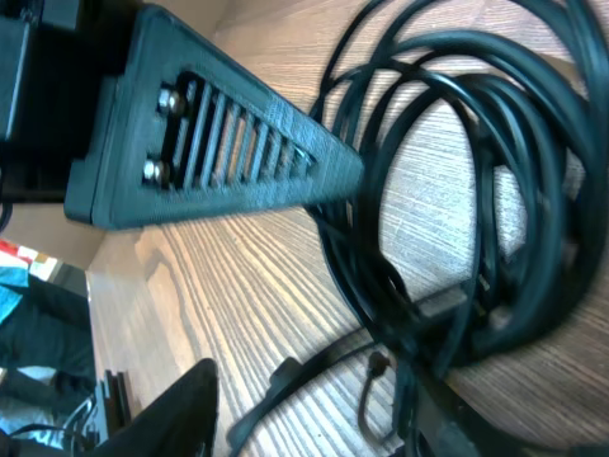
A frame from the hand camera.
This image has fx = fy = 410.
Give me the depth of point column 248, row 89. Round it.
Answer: 5 inches
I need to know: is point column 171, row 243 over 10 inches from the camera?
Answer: Yes
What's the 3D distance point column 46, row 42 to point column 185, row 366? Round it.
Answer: 12 inches
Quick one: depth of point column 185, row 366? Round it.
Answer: 14 inches
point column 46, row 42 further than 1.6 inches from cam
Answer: Yes
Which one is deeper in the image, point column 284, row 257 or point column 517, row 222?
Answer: Point column 284, row 257
